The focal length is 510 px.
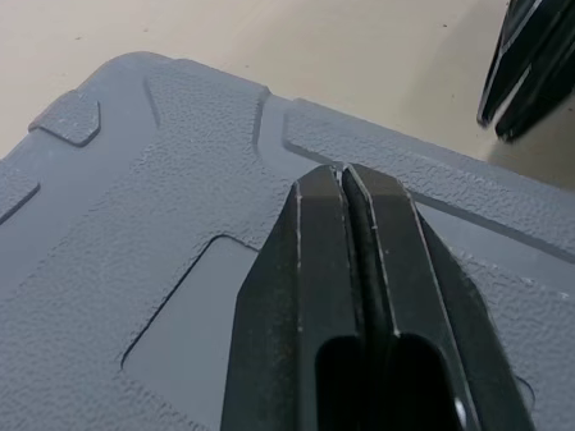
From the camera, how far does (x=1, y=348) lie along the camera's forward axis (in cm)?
9.3

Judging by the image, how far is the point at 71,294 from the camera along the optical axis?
0.10 metres

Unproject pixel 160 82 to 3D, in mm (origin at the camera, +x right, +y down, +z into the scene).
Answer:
(-32, -34, 127)

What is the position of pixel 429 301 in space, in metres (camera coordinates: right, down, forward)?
(0.017, 0.010, 0.060)

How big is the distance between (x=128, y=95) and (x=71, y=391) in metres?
0.07

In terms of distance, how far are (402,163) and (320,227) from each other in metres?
0.04

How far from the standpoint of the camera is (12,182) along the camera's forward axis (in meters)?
0.12

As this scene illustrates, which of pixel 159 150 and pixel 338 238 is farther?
pixel 159 150

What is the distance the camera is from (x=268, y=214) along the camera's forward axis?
103mm

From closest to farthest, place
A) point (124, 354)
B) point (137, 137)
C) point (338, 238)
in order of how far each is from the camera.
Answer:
point (338, 238), point (124, 354), point (137, 137)

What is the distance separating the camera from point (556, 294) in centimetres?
8.5

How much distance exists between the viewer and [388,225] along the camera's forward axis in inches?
2.72

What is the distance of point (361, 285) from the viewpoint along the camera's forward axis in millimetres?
64

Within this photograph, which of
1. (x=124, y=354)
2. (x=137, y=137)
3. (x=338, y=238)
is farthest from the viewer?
(x=137, y=137)

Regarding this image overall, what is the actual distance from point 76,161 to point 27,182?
11 mm

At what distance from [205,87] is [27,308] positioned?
63 millimetres

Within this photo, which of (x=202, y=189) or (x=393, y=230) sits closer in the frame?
(x=393, y=230)

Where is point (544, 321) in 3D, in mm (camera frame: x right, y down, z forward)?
(44, 18, 83)

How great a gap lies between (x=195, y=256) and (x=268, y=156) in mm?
28

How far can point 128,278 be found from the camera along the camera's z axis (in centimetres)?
9.8

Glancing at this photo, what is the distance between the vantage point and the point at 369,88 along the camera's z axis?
158 mm

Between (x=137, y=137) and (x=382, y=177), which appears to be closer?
(x=382, y=177)
